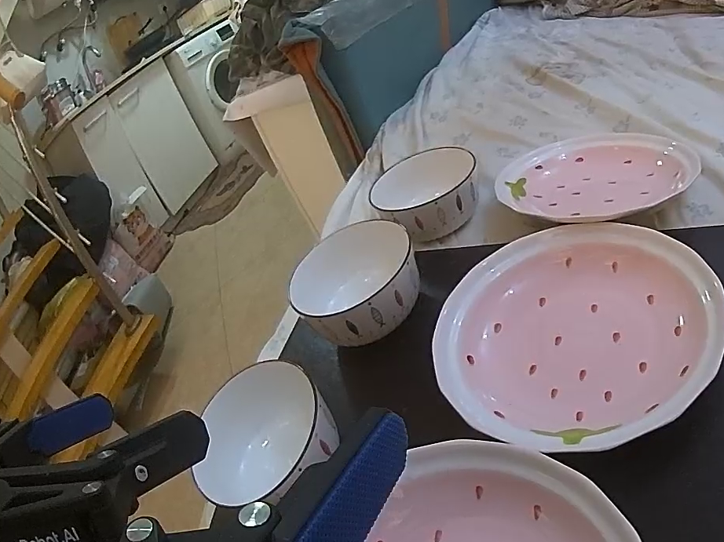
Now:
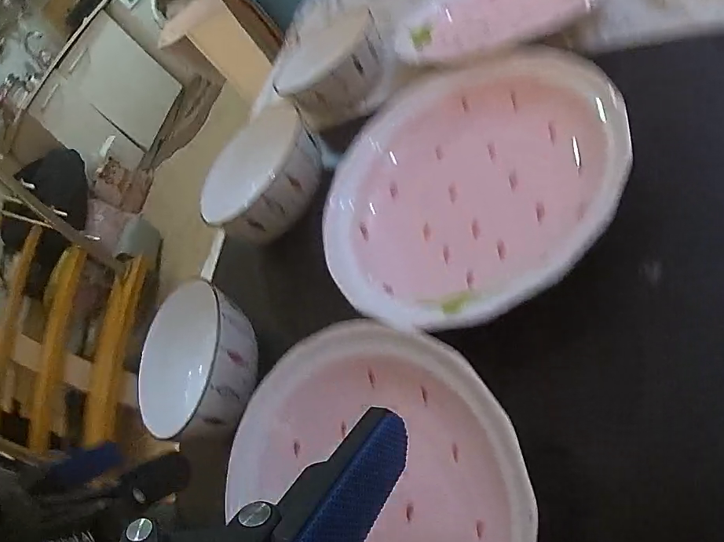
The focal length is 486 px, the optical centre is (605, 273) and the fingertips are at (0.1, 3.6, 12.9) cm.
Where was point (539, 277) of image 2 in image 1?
[648, 421]
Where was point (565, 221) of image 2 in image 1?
[668, 378]
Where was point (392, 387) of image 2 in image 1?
[501, 502]
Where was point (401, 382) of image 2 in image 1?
[514, 498]
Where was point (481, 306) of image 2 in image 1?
[597, 439]
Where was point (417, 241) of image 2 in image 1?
[524, 376]
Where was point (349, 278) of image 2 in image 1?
[460, 397]
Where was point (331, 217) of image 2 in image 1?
[440, 339]
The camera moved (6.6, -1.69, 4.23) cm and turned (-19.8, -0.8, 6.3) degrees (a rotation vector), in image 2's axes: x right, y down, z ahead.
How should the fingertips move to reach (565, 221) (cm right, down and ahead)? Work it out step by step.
In image 1: (668, 378)
Lens distortion: small
Corrected for the turn = (668, 378) rotated by (19.8, 0.8, -6.3) degrees = (676, 201)
Parallax in x = 676 − 565 = 111 px
Pixels from centre = 676 − 605 = 71 px
Depth = (focal length × move right − pixels from centre × move ahead) / parallax = (486 × 6.6 − 71 × 4.23) / 111 = (3207.6 − 300.33) / 111 = 2907.27 / 111 = 26.2 cm
Right of the camera = (x − centre x) × depth / focal length = (565 − 605) × 26.2 / 486 = -2.2 cm
Down from the camera = (y − centre y) × depth / focal length = (221 − 273) × 26.2 / 486 = -2.8 cm
From the fingertips = (right, down, depth) − fingertips = (-2.2, -2.8, 26.2) − (0.1, 3.6, 12.9) = (-2.3, -6.4, 13.3) cm
Would closing now pinch that exact spot? no
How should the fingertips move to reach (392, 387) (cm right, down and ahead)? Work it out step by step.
In image 1: (501, 502)
Lens distortion: too large to triangulate
Depth ≈ 23.1 cm
Right of the camera ≈ -11.1 cm
Down from the camera ≈ 6.0 cm
From the fingertips = (right, down, depth) − fingertips = (-11.1, 6.0, 23.1) − (0.1, 3.6, 12.9) = (-11.2, 2.4, 10.2) cm
Would closing now pinch that exact spot? no
